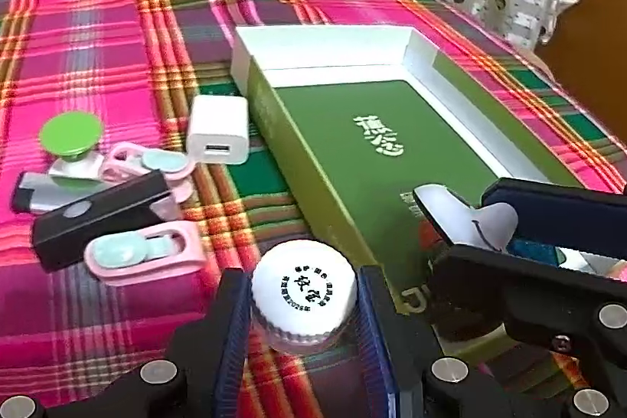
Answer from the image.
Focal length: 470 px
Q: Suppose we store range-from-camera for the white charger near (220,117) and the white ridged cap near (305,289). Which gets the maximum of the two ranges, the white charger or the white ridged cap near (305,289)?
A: The white charger.
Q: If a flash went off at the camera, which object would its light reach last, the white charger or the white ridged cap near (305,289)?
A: The white charger.
